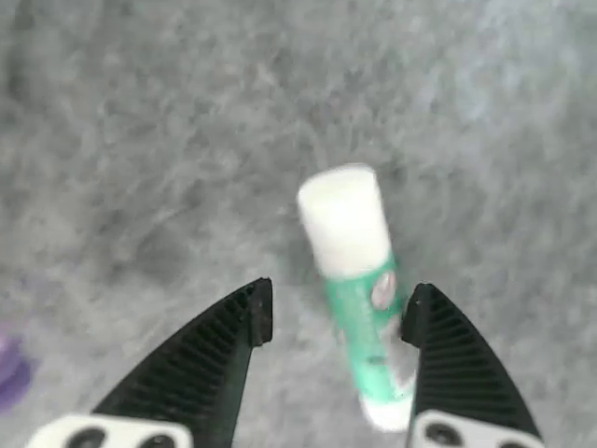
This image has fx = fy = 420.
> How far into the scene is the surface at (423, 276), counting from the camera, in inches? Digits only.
5
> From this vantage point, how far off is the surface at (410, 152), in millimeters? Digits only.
108
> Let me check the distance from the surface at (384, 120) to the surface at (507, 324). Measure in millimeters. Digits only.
76
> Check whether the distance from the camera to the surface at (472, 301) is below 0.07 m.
No.
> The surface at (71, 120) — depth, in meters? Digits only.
0.11
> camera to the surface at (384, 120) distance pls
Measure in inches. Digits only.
4
